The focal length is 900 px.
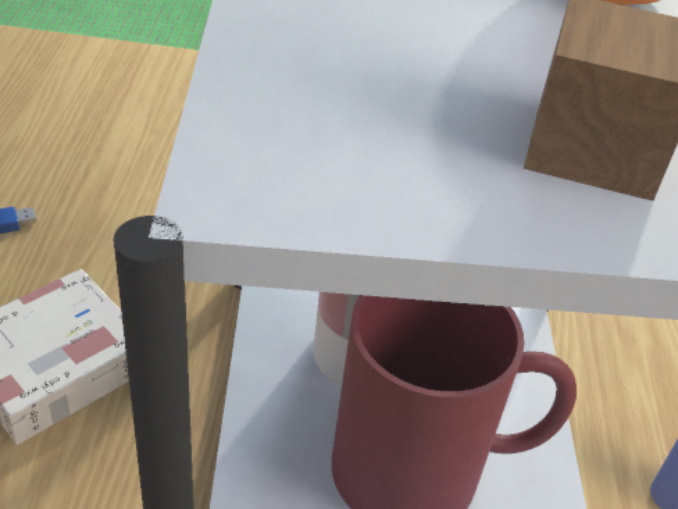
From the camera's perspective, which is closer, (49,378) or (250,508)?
(250,508)

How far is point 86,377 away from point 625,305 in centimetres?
35.0

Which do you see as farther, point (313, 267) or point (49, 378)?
point (49, 378)

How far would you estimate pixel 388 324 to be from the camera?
0.455m

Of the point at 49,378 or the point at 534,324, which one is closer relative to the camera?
the point at 49,378

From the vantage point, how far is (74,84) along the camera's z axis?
74.5 centimetres

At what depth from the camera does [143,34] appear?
8.292ft

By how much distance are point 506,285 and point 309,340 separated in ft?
1.099

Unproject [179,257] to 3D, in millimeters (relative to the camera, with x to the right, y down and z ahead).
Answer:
(-37, 1, 211)

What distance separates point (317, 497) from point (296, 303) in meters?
0.138

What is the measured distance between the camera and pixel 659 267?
21.8 centimetres

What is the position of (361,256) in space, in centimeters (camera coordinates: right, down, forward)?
(0.5, 0.1, 21.2)

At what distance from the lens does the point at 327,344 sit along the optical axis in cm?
50.9

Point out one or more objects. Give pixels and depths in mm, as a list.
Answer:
- box (43, 353): 502 mm
- cube (616, 96): 221 mm

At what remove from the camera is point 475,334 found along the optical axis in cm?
45.0

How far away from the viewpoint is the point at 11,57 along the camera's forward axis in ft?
2.513

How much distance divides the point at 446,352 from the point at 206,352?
15.8 cm

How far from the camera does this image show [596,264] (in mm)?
217
